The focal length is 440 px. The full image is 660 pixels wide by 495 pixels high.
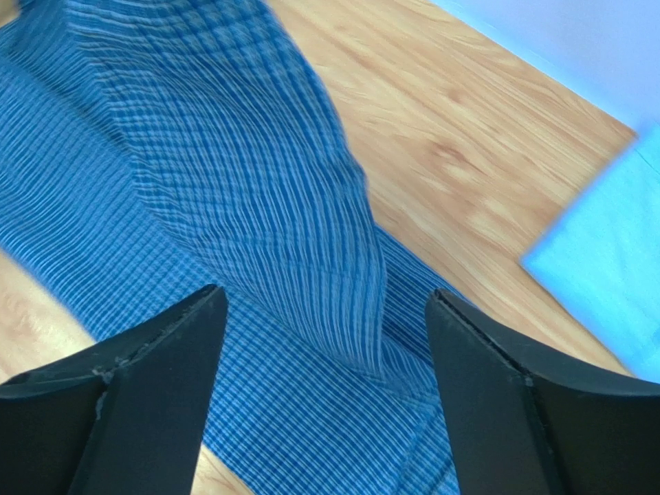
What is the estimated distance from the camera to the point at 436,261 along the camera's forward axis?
0.422 metres

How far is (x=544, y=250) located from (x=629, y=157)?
13.6 cm

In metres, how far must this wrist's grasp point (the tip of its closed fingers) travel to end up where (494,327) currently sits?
0.061

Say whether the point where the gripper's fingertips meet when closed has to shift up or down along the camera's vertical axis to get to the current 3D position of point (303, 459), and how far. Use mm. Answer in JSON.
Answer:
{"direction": "down", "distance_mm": 157}

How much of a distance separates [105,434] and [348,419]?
1.037 feet

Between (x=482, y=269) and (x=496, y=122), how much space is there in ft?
0.533

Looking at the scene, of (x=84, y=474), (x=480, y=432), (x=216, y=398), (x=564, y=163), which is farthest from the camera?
(x=564, y=163)

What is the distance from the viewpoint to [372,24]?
501 millimetres

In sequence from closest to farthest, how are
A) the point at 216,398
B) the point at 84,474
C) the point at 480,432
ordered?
the point at 84,474 < the point at 480,432 < the point at 216,398

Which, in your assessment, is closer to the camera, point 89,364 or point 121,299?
point 89,364

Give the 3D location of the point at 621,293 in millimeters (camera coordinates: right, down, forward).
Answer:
(253, 40, 384)

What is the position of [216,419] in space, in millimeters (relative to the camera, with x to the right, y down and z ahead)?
(-95, 144, 370)

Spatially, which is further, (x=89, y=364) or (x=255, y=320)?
(x=255, y=320)

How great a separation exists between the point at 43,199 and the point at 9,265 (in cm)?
7.0

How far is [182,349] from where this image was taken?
0.359 feet

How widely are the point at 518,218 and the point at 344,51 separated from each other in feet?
0.852

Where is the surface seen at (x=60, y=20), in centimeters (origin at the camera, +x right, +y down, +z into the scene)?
(-30.2, -25.4, 48.8)

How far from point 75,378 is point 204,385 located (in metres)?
0.059

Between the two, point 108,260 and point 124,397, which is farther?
point 108,260

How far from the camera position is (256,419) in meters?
0.368

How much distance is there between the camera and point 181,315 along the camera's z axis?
0.114 metres

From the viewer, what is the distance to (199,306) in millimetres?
123

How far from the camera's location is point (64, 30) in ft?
1.584

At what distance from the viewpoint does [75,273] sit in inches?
15.71

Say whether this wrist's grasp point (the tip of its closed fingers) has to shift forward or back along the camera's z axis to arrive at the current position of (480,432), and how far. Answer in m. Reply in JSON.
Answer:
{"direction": "back", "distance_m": 0.052}

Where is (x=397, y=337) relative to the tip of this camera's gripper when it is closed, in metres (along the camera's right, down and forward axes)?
(0.060, 0.061, 0.233)

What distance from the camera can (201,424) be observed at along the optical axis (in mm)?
125
